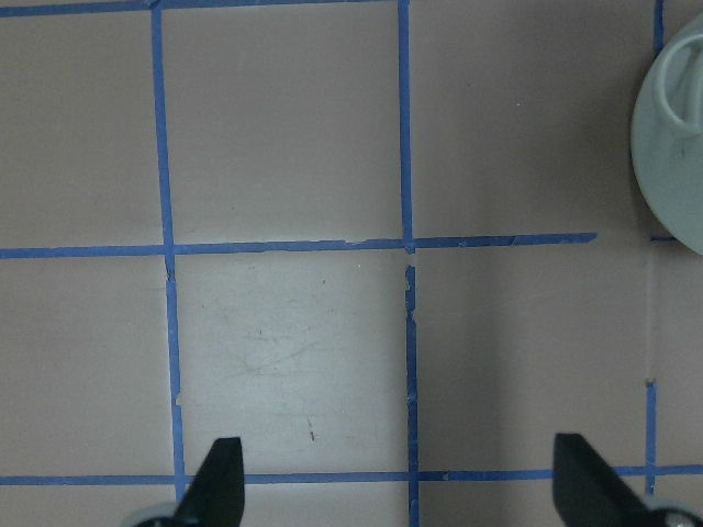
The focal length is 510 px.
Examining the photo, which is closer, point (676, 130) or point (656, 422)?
point (676, 130)

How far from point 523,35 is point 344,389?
1.232ft

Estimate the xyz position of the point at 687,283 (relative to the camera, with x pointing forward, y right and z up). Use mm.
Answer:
(495, 316, -21)

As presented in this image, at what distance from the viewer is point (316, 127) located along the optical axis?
19.08 inches

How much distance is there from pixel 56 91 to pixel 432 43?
35.5 centimetres

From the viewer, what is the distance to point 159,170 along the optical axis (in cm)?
49.1

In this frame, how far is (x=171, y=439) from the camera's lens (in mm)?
517

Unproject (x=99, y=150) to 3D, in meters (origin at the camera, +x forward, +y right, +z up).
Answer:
(0.489, -0.249, 0.106)

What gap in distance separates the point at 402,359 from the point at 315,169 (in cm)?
20.3

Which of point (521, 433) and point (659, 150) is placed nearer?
point (659, 150)

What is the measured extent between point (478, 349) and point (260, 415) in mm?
225

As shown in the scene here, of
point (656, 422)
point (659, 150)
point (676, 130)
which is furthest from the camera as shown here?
point (656, 422)

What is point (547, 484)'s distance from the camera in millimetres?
513

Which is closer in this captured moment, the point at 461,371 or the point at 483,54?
the point at 483,54

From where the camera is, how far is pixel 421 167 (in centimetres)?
48.7

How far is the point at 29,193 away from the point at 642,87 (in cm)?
57.8

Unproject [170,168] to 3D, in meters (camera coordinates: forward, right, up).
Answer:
(0.491, -0.181, 0.089)

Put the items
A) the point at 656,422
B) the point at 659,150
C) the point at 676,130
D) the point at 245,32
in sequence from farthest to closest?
1. the point at 656,422
2. the point at 245,32
3. the point at 659,150
4. the point at 676,130

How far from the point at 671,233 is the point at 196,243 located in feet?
1.442

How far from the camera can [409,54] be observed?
0.475 meters

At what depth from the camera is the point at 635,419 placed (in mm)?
508

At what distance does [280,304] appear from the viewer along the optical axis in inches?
19.77

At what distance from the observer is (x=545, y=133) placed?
0.482 meters
